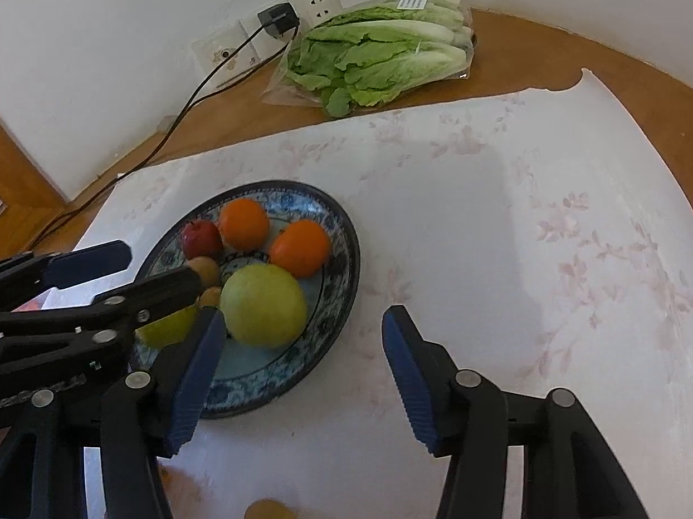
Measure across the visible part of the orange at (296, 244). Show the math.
Physical span ≈ 2.9 cm
Opposite edges: (281, 232), (321, 265)
Apparent span = √((321 − 281)² + (265 − 232)²) = 52 px
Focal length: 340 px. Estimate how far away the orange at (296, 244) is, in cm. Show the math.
Depth = focal length × physical span / apparent span = 340 × 2.9 / 52 = 19.0 cm
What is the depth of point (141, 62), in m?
0.456
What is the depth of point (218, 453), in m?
0.152
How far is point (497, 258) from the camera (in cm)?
16.9
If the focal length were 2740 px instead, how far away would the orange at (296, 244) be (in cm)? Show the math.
Depth = focal length × physical span / apparent span = 2740 × 2.9 / 52 = 152.8 cm
